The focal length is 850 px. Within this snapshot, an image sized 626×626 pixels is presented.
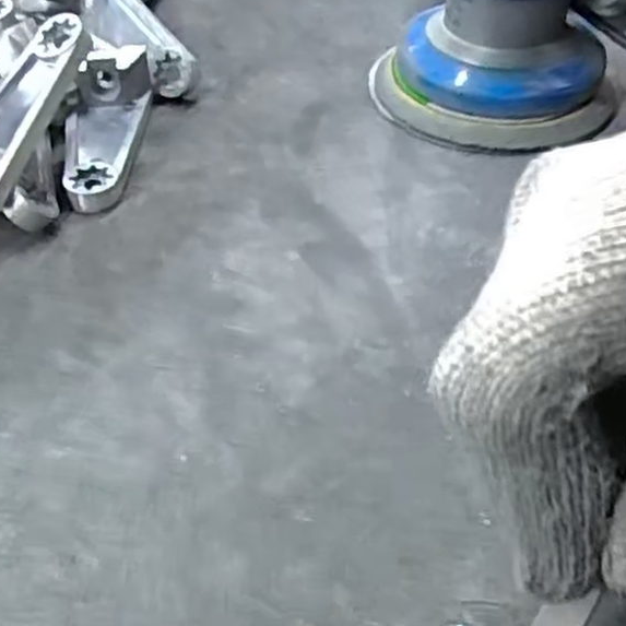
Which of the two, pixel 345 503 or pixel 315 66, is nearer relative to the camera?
pixel 345 503

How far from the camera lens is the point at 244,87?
0.445 m

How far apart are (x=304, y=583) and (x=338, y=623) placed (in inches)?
0.56

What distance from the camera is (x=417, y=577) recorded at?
248mm

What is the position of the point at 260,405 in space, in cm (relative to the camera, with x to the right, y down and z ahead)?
(-1.8, 3.2, 29.0)

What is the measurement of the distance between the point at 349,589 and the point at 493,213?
18.6 centimetres

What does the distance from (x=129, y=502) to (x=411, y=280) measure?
0.464 feet

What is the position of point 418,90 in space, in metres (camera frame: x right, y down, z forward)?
(0.051, -0.108, 0.410)

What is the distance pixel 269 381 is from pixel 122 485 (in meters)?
0.062

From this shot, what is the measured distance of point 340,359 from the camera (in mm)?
307

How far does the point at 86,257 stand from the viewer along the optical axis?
0.348 m

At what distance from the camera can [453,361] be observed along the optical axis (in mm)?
170

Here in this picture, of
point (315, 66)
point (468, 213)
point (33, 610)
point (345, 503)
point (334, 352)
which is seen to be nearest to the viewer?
point (33, 610)

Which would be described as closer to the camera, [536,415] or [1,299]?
[536,415]

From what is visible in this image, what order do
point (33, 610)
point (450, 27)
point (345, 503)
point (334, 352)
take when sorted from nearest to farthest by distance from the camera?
1. point (33, 610)
2. point (345, 503)
3. point (334, 352)
4. point (450, 27)

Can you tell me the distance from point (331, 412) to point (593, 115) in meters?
0.217

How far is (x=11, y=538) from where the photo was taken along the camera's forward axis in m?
0.253

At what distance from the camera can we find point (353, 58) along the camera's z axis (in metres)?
0.475

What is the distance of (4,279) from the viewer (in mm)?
337

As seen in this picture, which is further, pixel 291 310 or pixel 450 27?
pixel 450 27

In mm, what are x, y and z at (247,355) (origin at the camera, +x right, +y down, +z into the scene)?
(-24, 15, 308)

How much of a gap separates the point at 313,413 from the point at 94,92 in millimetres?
223

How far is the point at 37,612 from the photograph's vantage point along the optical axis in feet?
0.777
